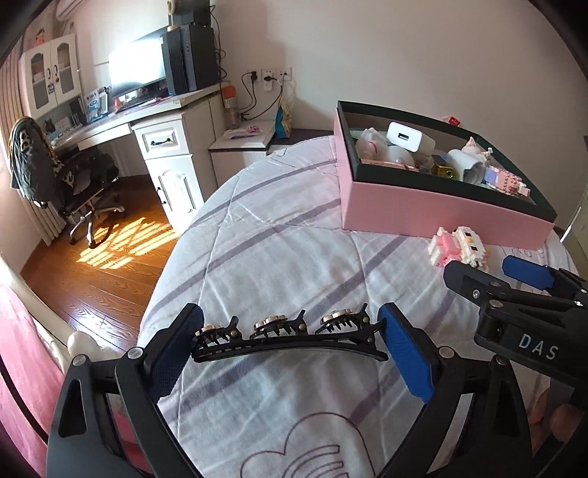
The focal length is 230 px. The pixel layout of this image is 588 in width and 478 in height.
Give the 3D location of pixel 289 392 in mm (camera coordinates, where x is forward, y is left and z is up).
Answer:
(94, 0, -74)

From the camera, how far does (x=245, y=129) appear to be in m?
1.065

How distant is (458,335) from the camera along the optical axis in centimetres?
10.7

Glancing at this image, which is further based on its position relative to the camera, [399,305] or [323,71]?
[323,71]

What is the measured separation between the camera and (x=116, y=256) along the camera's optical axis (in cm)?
109.8

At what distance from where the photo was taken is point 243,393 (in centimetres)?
9.3

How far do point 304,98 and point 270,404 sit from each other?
4.450ft

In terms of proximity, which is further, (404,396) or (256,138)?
(256,138)

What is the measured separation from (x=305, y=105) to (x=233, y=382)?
1350 millimetres

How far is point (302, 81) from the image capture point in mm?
1030

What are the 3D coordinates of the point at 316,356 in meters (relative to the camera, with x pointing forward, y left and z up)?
(0.108, -0.015, -0.060)

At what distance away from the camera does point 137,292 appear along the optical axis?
36.77 inches

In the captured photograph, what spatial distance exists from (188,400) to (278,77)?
1.372m

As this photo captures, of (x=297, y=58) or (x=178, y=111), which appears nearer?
(x=178, y=111)

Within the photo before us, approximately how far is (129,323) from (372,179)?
1.130 meters

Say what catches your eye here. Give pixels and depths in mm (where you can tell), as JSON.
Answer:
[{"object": "black-rimmed box", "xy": [423, 210], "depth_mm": 155}, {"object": "desk", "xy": [147, 114], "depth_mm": 727}, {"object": "office chair", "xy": [74, 184]}, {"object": "wooden floor", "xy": [92, 279]}, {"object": "black hair clip", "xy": [287, 338], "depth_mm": 92}]

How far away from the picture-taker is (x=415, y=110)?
1.022 m

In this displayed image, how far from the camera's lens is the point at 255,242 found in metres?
0.164
